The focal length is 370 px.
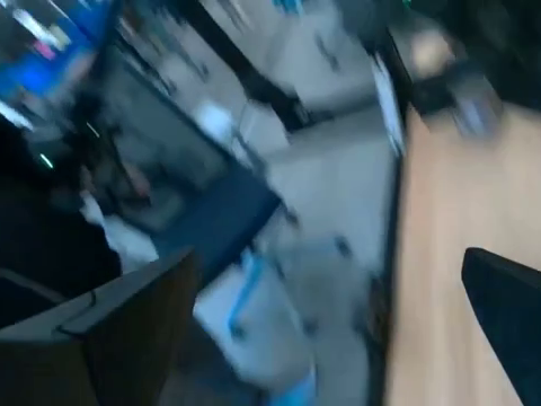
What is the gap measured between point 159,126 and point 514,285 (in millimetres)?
1447

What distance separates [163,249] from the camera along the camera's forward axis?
1.485 metres

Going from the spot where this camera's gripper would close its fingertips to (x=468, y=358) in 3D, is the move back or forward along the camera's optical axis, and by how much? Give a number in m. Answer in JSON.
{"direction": "forward", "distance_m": 0.272}

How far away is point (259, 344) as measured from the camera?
1.584m

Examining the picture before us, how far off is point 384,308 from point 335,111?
45.8 centimetres

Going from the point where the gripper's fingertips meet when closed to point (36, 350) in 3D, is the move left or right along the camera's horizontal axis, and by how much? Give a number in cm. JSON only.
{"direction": "left", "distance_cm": 5.2}

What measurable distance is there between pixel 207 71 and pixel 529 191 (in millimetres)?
4059

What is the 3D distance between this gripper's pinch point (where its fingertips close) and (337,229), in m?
1.633

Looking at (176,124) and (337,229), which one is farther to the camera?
(337,229)

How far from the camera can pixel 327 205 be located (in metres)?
1.847

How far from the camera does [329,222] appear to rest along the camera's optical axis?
1.768m

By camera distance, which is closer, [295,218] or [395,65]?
[395,65]

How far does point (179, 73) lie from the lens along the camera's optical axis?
13.800 ft

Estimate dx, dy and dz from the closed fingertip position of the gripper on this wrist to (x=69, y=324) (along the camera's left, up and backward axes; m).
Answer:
(0.054, -0.002, 0.044)

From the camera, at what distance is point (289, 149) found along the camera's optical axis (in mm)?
2363

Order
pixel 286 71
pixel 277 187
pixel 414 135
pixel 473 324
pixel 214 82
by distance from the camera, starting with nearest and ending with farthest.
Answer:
pixel 473 324, pixel 414 135, pixel 277 187, pixel 286 71, pixel 214 82

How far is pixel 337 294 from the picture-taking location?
59.26 inches

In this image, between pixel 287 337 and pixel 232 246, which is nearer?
pixel 232 246

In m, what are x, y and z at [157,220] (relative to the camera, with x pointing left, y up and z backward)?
(0.466, -0.073, -1.570)

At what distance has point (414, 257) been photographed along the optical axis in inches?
19.28

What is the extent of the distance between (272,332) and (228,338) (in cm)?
22.7

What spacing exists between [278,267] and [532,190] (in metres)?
1.404

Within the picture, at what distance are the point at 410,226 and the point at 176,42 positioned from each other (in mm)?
4211

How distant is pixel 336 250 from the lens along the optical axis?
164.2 cm

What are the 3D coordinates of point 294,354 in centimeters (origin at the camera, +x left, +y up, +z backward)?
(-9.9, -60.6, -146.0)

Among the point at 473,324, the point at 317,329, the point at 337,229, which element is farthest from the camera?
the point at 337,229

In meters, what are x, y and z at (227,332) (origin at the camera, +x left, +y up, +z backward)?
(0.196, -0.594, -1.710)
